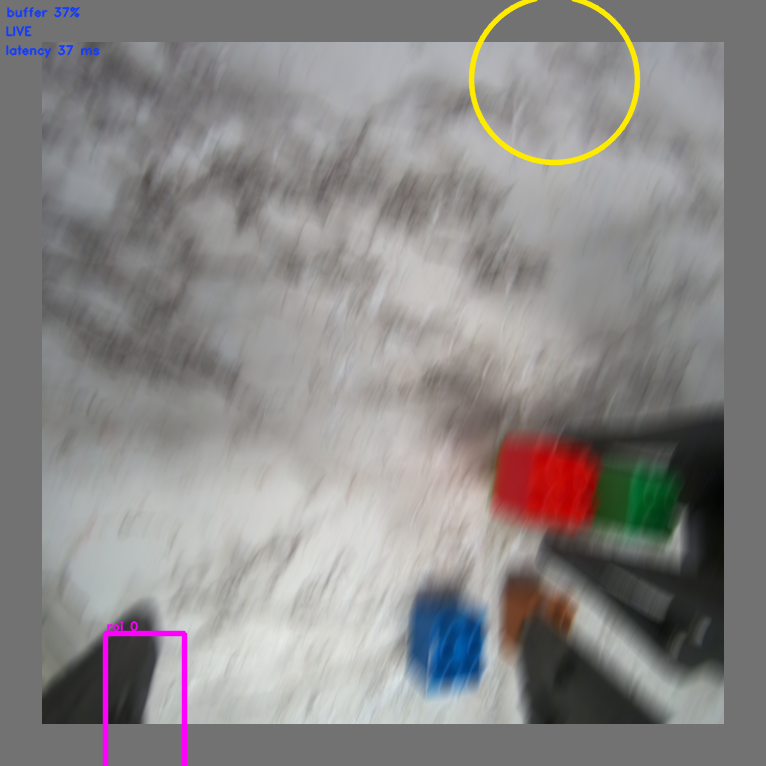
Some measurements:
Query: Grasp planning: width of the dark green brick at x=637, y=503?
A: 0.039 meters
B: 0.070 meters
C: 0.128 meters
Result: A
